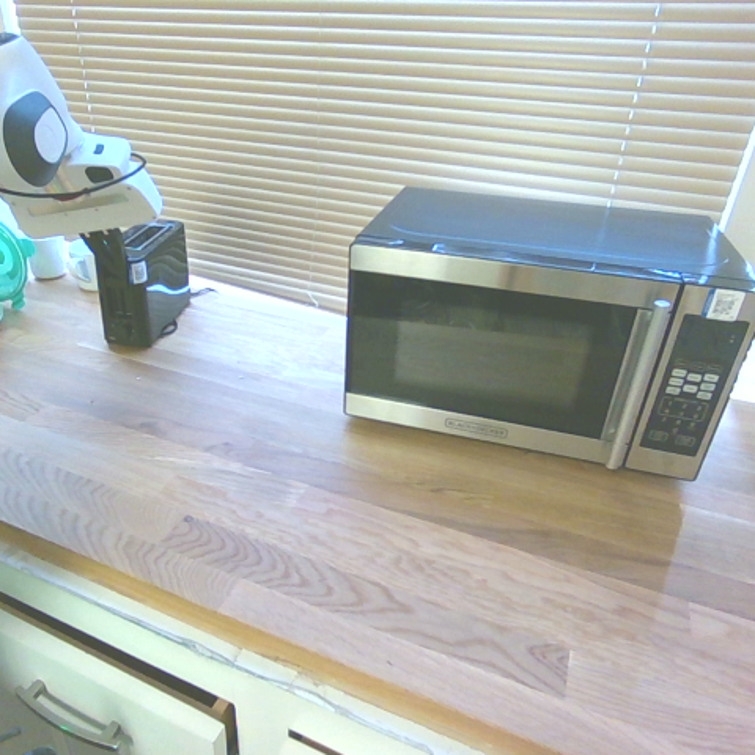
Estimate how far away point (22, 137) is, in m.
0.628
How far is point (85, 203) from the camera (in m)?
0.814
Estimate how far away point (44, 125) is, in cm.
65.4
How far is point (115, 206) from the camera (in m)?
0.816
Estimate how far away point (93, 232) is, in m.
0.858
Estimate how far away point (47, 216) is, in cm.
82.8
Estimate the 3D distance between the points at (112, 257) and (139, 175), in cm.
15.3
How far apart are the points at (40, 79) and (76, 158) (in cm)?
9.2
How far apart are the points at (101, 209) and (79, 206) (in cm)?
2.8
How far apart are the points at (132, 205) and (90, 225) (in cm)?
7.3
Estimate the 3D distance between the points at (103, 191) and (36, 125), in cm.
16.1
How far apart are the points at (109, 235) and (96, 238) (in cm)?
2.0
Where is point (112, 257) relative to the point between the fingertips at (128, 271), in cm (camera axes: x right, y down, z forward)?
-1.1, -1.4, -3.8
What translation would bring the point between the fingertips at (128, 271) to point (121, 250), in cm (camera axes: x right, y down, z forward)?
0.5, -2.1, -4.6
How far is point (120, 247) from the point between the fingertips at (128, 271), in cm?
5.8
